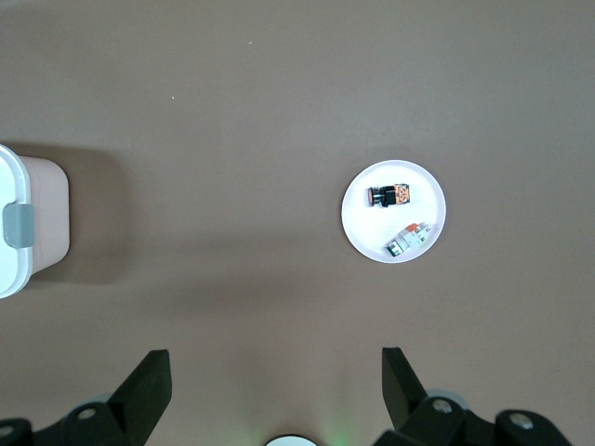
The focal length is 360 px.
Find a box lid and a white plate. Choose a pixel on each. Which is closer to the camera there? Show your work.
Box lid: at (15, 188), depth ≈ 51.2 cm
White plate: at (370, 227), depth ≈ 65.6 cm
Depths: 51.2 < 65.6
Closer: box lid
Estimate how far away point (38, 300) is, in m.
0.698
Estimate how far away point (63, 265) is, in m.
0.686
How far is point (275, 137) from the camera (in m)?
0.644
